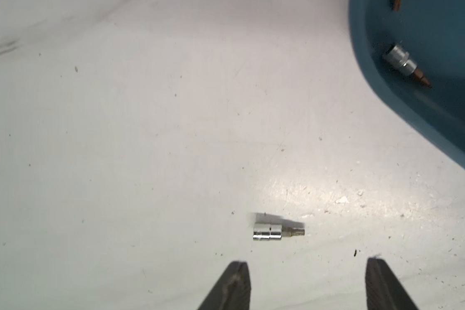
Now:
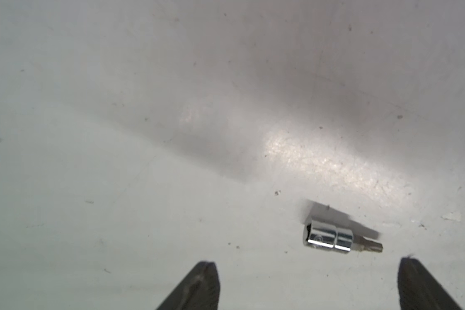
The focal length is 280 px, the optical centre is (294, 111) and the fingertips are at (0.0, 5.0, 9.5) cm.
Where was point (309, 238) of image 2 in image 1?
[253, 235]
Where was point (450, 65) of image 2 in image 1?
[296, 116]
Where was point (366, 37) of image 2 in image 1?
[248, 116]
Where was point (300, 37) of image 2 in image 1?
[216, 125]
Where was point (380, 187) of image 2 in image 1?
[290, 193]
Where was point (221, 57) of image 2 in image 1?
[181, 146]
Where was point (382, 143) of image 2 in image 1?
[280, 167]
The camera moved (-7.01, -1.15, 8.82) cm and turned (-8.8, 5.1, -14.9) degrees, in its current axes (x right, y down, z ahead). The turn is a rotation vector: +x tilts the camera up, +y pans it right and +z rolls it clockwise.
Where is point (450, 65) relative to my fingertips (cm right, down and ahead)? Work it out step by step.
In image 1: (296, 116)
Lens distortion: small
Without the rotation = (296, 116) rotated by (8.8, -5.1, 14.9) degrees = (275, 70)
Disparity in x = 275 − 450 = -175 px
Pixels from centre = 275 − 294 = -19 px
Depth = (focal length × move right − pixels from centre × move ahead) ÷ disparity = (280 × (-7.01) − (-19) × 8.82) ÷ (-175) = (-1962.8 − (-167.58)) ÷ (-175) = -1795.22 ÷ (-175) = 10.3 cm
Right of the camera = (x − centre x) × depth ÷ focal length = (450 − 294) × 10.3 ÷ 280 = 5.7 cm
Down from the camera = (y − centre y) × depth ÷ focal length = (65 − 111) × 10.3 ÷ 280 = -1.7 cm
Offset = (right, down, depth) − fingertips = (5.7, -1.7, 10.3) − (0.0, 5.0, 9.5) = (5.7, -6.7, 0.8) cm
Between the fingers? no
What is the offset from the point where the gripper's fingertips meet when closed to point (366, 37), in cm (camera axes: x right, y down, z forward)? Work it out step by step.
In image 1: (248, 116)
Lens distortion: small
Without the rotation = (248, 116) rotated by (8.8, -5.1, 14.9) degrees = (227, 57)
Disparity in x = 227 − 366 = -139 px
Pixels from centre = 227 − 294 = -67 px
Depth = (focal length × move right − pixels from centre × move ahead) ÷ disparity = (280 × (-7.01) − (-67) × 8.82) ÷ (-139) = (-1962.8 − (-590.94)) ÷ (-139) = -1371.86 ÷ (-139) = 9.9 cm
Right of the camera ≈ 2.6 cm
Down from the camera ≈ -2.4 cm
Offset = (right, down, depth) − fingertips = (2.6, -2.4, 9.9) − (0.0, 5.0, 9.5) = (2.6, -7.4, 0.4) cm
Between the fingers? no
